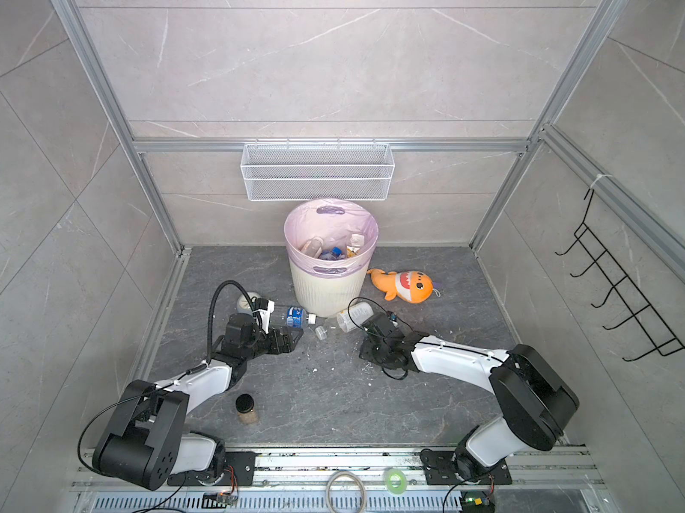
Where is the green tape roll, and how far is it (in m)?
(400, 489), 0.722 m
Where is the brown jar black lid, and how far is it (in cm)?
(245, 405), 75.8 cm
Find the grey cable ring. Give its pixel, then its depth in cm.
(327, 492), 71.1 cm
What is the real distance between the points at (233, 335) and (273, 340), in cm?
12.6
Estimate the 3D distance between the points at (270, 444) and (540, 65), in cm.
118.4
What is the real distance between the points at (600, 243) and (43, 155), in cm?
125.5
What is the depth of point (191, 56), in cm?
77.0
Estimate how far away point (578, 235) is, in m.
0.79
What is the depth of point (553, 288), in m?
0.89
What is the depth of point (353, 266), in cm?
81.3
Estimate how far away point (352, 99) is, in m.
0.84
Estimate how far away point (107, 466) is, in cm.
42.3
